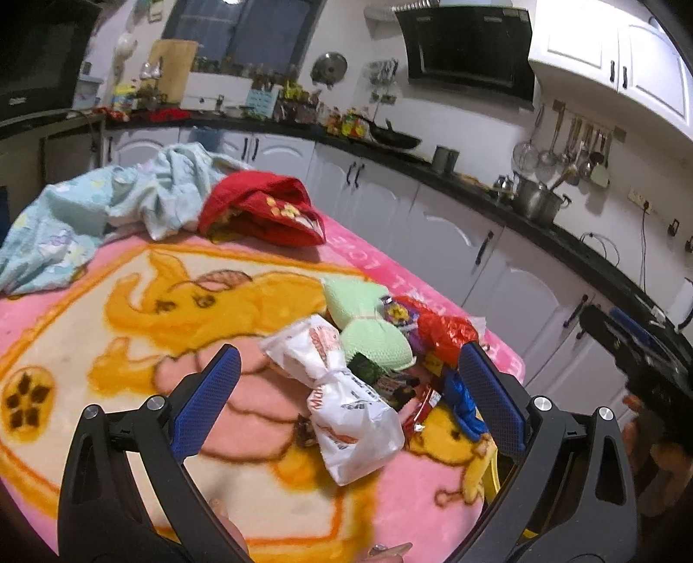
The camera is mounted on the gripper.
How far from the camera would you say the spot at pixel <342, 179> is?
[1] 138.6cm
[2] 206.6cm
1
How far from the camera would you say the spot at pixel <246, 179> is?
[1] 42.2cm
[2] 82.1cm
1
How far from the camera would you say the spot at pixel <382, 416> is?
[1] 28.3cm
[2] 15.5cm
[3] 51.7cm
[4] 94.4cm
2
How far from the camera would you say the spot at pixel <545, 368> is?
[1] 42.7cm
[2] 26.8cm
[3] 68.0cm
3
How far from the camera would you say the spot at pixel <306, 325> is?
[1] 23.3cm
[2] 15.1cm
1
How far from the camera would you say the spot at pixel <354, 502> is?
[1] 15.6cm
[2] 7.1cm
1
